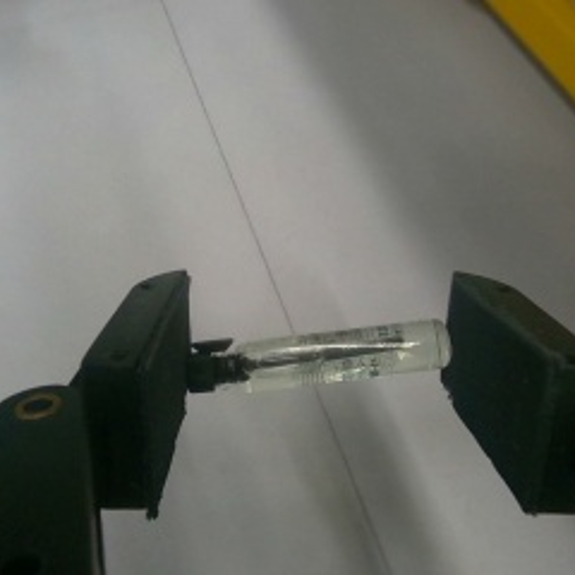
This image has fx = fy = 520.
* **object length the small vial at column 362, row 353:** 3.5cm
